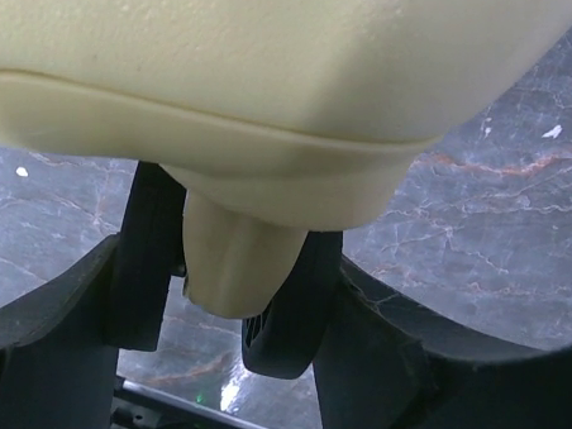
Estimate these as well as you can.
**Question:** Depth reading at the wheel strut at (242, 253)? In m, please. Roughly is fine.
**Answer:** 0.10

